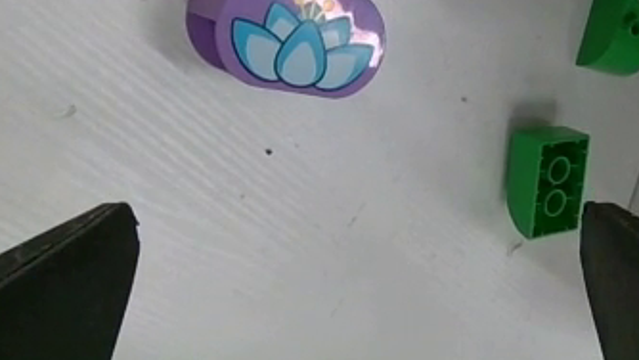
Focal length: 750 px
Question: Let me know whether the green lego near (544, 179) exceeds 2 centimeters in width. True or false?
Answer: True.

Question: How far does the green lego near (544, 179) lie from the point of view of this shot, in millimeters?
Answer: Approximately 345 millimeters.

